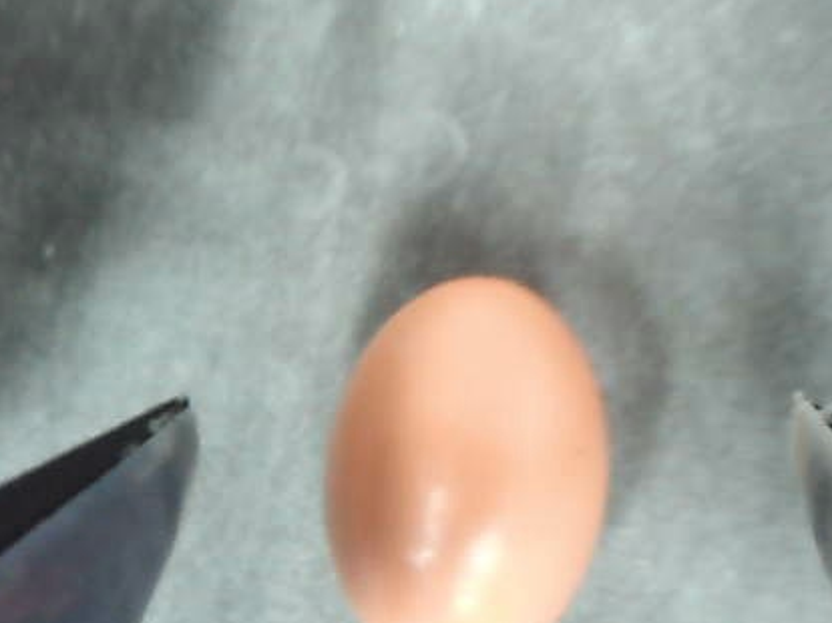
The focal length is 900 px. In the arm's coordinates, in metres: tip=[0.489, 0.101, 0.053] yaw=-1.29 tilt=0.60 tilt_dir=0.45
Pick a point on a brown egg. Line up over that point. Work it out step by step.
Brown egg: pixel (467, 467)
Where the gripper would land: (511, 423)
Gap right in the picture ≈ -0.006 m
Gap up in the picture ≈ -0.007 m
Picture right, in the arm's axes = (cos(yaw), sin(yaw)) = (cos(-1.29), sin(-1.29)) = (0.277, -0.961)
Picture up, in the arm's axes = (-sin(yaw), cos(yaw)) = (0.961, 0.277)
Move = gap right * picture right + gap up * picture up = -0.006 * (0.277, -0.961) + (-0.007) * (0.961, 0.277) = (-0.008, 0.004) m
Target = tip + move = (0.489, 0.101) + (-0.008, 0.004) = (0.481, 0.105) m
Distance to move = sqrt((-0.008)^2 + 0.004^2) = 0.009 m
Already lined up (within 0.02 m)? 0.009 < 0.02, so yes
